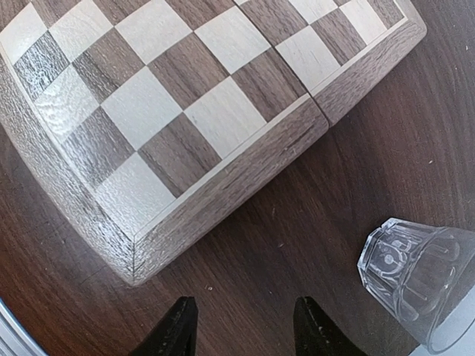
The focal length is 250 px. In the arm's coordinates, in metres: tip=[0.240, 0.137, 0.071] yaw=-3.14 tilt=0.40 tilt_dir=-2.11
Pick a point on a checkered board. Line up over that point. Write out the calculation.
Checkered board: at (149, 94)
Going straight down, the gripper lands at: (223, 255)
Error right in the picture ≈ -0.037 m
Error up in the picture ≈ 0.093 m
Picture right, in the arm's axes = (cos(yaw), sin(yaw)) = (cos(-3.14), sin(-3.14)) = (-1.000, -0.002)
Picture up, in the arm's axes = (-sin(yaw), cos(yaw)) = (0.002, -1.000)
Move = error right × picture right + error up × picture up = -0.037 × (-1.000, -0.002) + 0.093 × (0.002, -1.000) = (0.037, -0.093) m
Target = tip + move = (0.240, 0.137) + (0.037, -0.093) = (0.277, 0.044) m
Distance to move = √(0.037² + (-0.093)²) = 0.100 m
Lined up before moving (within 0.02 m)? 0.100 ≥ 0.02, so no
